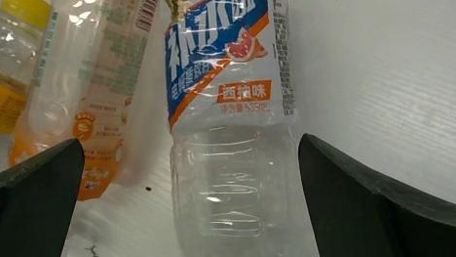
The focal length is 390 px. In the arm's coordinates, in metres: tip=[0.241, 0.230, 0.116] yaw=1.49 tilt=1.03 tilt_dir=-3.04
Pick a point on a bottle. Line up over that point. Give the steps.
Bottle: at (231, 107)
Going straight down, the gripper lands at: (214, 145)
Offset right in the image ~ 0.010 m
Offset up in the image ~ 0.017 m
Image right, in the arm's axes = (cos(yaw), sin(yaw)) = (cos(1.49), sin(1.49)) = (0.081, 0.997)
Image up, in the arm's axes = (-sin(yaw), cos(yaw)) = (-0.997, 0.081)
Move = offset right * image right + offset up * image up = 0.010 * (0.081, 0.997) + 0.017 * (-0.997, 0.081) = (-0.016, 0.011) m
Goal = tip + move = (0.241, 0.230) + (-0.016, 0.011) = (0.225, 0.241) m
Distance to move = sqrt((-0.016)**2 + 0.011**2) = 0.019 m
Lined up already (within 0.02 m)? 0.019 < 0.02, so yes
